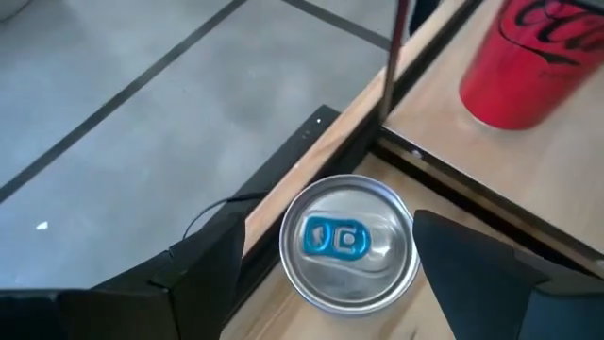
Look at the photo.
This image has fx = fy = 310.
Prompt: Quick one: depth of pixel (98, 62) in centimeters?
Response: about 164 centimetres

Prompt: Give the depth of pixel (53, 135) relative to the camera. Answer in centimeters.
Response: about 146 centimetres

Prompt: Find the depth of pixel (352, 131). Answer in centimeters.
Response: about 27 centimetres

